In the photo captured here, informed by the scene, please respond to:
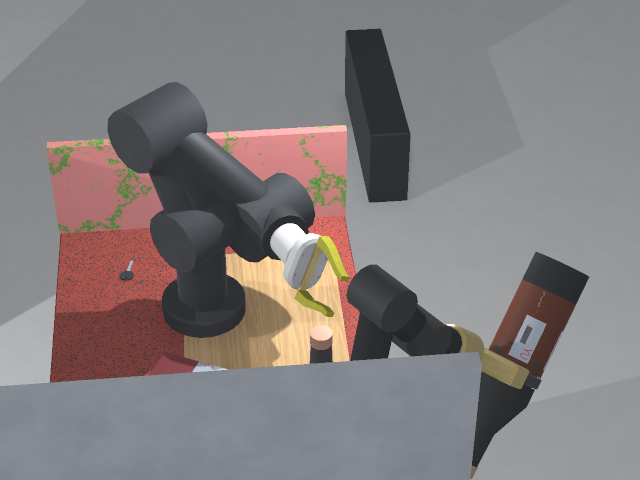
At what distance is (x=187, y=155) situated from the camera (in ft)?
6.880

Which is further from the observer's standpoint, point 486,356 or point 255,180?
point 255,180

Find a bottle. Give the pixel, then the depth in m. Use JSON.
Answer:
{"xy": [526, 342], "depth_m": 1.721}

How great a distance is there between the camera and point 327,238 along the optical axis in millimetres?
2044

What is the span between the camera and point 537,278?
172.9 centimetres

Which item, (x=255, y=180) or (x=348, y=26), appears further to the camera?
(x=348, y=26)

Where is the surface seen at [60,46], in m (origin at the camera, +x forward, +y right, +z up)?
(4.641, -0.886, 0.660)

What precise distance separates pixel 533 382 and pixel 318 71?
9.658 feet

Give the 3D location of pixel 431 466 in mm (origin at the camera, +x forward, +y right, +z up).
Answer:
(1433, 118, -239)

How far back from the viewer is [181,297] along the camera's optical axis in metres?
2.234

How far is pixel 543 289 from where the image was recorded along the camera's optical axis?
172.2 cm

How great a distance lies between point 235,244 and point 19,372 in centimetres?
139.3

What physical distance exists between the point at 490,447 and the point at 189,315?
1208mm

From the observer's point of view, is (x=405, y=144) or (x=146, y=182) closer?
(x=146, y=182)

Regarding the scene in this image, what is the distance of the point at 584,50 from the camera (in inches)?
181.96

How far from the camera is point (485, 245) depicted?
3.792 metres

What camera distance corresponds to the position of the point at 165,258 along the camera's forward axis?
7.134ft

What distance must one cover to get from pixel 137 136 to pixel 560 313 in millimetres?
716
